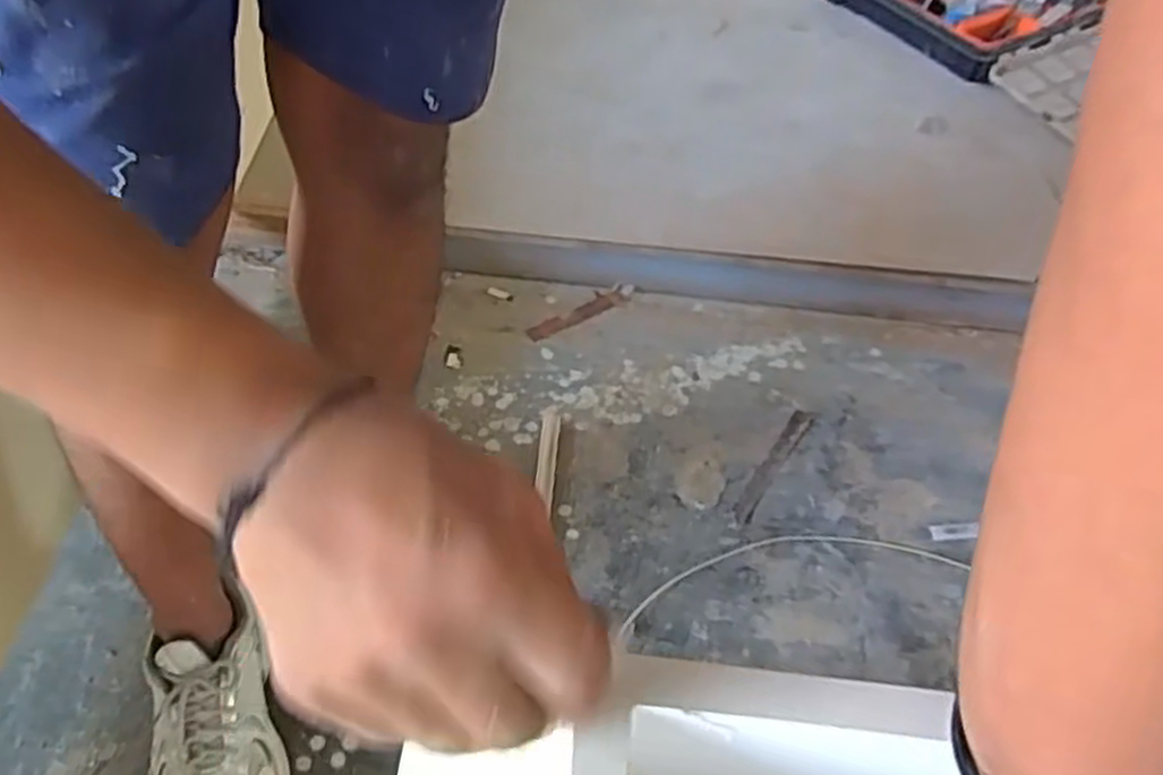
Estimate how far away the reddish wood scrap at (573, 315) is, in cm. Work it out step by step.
Endpoints: (528, 338), (627, 289)
Real size ≈ 13.6 cm
Size in the image = sqrt((627 - 528)^2 + (338 - 289)^2) = 110 px
Focal length ≈ 890 px
Distance = focal length * real size / size in the image = 890 * 13.6 / 110 = 110.0 cm
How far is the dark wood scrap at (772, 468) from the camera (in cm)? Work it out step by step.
Endpoints: (807, 410), (735, 522)
Real size ≈ 14.2 cm
Size in the image = sqrt((807 - 735)^2 + (522 - 410)^2) = 133 px
Distance = focal length * real size / size in the image = 890 * 14.2 / 133 = 95.0 cm
